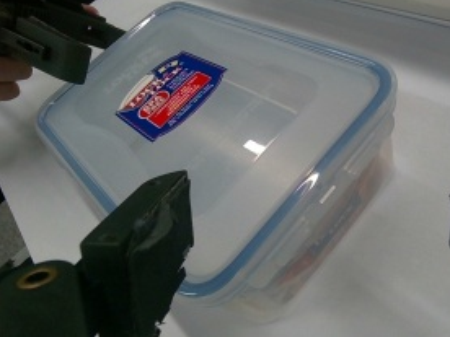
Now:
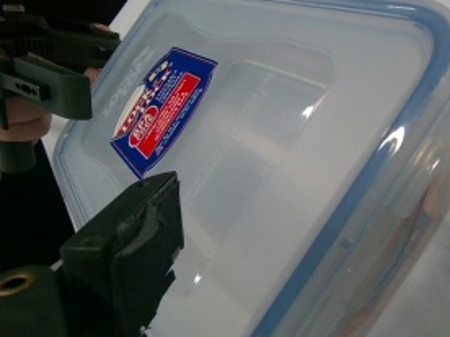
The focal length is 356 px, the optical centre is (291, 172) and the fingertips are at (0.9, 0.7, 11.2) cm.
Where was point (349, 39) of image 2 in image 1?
[327, 72]
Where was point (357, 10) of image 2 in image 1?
[333, 55]
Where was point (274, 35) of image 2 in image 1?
[273, 58]
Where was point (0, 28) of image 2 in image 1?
out of view
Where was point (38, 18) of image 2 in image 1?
out of view
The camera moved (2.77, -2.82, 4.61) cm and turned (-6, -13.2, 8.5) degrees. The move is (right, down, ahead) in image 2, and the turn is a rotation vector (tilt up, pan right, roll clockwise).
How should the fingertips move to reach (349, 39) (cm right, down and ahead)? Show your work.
Same point in image 1: (327, 72)
Lens distortion: small
With the camera's turn undone = (327, 72) rotated by (6, 13.2, -8.5) degrees = (396, 13)
Parallax in x = 396 - 349 = 47 px
Pixels from centre = 396 - 291 = 105 px
Depth = (focal length * move right - pixels from centre * move ahead) / parallax = (356 * 2.77 - 105 * 4.61) / 47 = (986.12 - 484.05) / 47 = 502.07 / 47 = 10.7 cm
Right of the camera = (x - centre x) * depth / focal length = (349 - 291) * 10.7 / 356 = 1.7 cm
Down from the camera = (y - centre y) * depth / focal length = (39 - 172) * 10.7 / 356 = -4.0 cm
From the fingertips = (right, down, depth) - fingertips = (1.7, -4.0, 10.7) - (0.9, 0.7, 11.2) = (0.8, -4.7, -0.5) cm
Is that point where the fingertips would close? no
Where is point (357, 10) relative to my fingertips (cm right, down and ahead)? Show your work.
Same point in image 1: (333, 55)
Lens distortion: small
With the camera's turn undone = (333, 55) rotated by (6, 13.2, -8.5) degrees = (401, -7)
Parallax in x = 401 - 357 = 44 px
Pixels from centre = 401 - 291 = 110 px
Depth = (focal length * move right - pixels from centre * move ahead) / parallax = (356 * 2.77 - 110 * 4.61) / 44 = (986.12 - 507.1) / 44 = 479.02 / 44 = 10.9 cm
Right of the camera = (x - centre x) * depth / focal length = (357 - 291) * 10.9 / 356 = 2.0 cm
Down from the camera = (y - centre y) * depth / focal length = (10 - 172) * 10.9 / 356 = -5.0 cm
From the fingertips = (right, down, depth) - fingertips = (2.0, -5.0, 10.9) - (0.9, 0.7, 11.2) = (1.1, -5.7, -0.3) cm
Is that point where the fingertips would close? no
